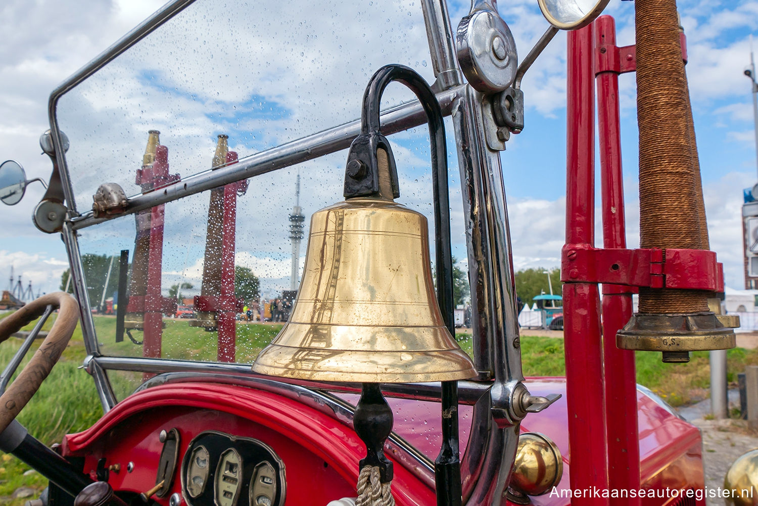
From the polished metal fitting located at (675,335), how far is the chrome trim strip located at (245,370)? I need it in inches. Answer in a sentence. My estimate is 30.7 inches.
From the black metal rod located at (374,428), how far is the metal clamp located at (643,267)? I need it in inches. Answer in a sentence. My estimate is 15.2 inches.
From the spot at (124,297), how far is the brass bell located at (366,301)? I need it in inches. Answer in a sentence. My estimate is 45.2 inches.
From the spot at (205,208), how far is the spot at (207,279)? I need it in inches. Answer in a sentence. My estimate is 5.6 inches.
Nearer to camera: the black metal rod located at (374,428), or the chrome trim strip located at (245,370)? Answer in a sentence. The black metal rod is in front.
Need to know the nearer one: the spot at (207,279) or the polished metal fitting located at (675,335). Tell me briefly. Closer: the polished metal fitting located at (675,335)
Which of the two, the spot at (205,208) or the brass bell, is further from the camera? Tell me briefly. The spot at (205,208).
